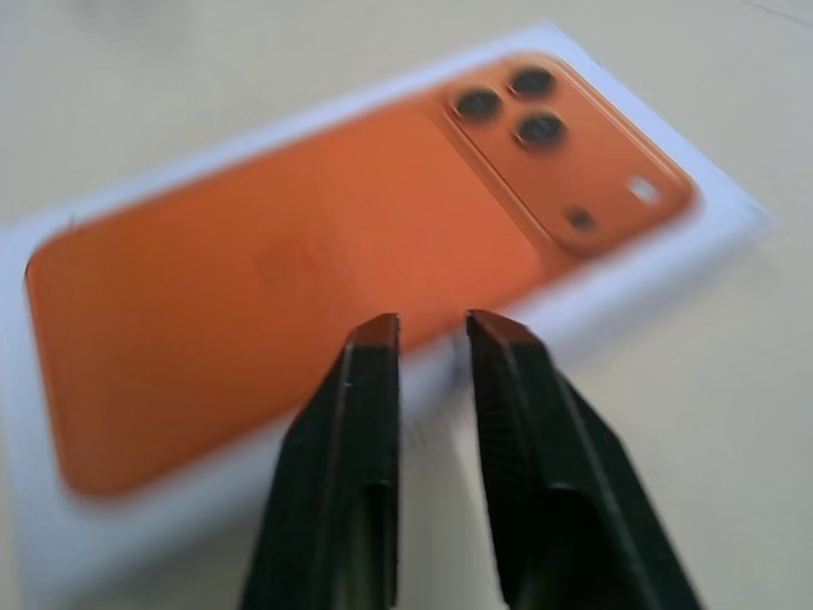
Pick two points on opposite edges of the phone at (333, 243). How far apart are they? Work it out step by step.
Real size ~ 15.5 cm
Edges: (46, 387), (612, 105)
Apparent size = sqrt((612 - 46)**2 + (387 - 105)**2) = 632 px
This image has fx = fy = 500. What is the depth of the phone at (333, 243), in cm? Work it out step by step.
Distance = focal length * real size / apparent size = 500 * 15.5 / 632 = 12.3 cm
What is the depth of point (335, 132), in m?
0.139
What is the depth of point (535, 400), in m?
0.066
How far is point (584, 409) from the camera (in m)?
0.067
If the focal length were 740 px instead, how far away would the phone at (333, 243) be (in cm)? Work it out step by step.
Distance = focal length * real size / apparent size = 740 * 15.5 / 632 = 18.1 cm
